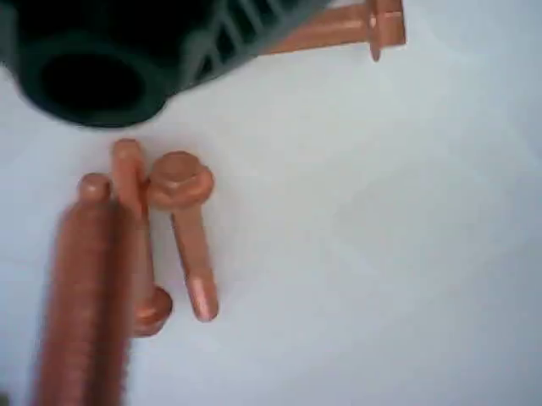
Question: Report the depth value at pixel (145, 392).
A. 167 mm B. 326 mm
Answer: A

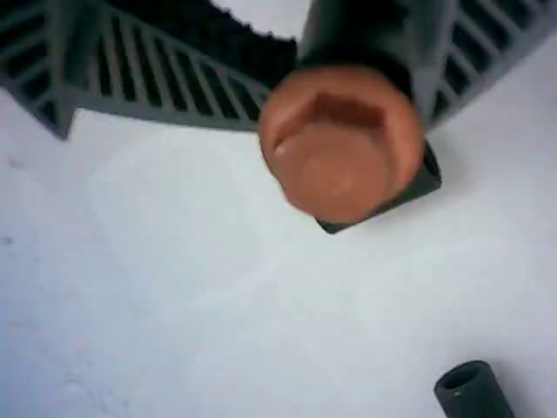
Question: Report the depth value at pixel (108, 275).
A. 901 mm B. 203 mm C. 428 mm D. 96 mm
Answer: B

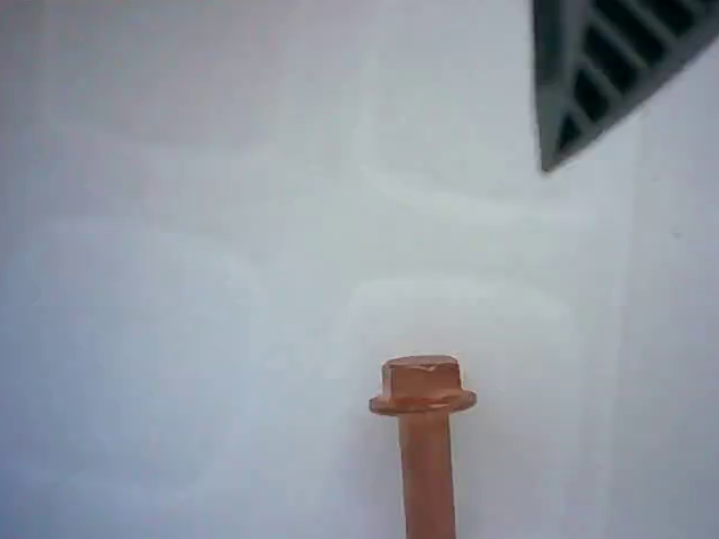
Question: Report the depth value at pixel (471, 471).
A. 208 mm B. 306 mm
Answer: A

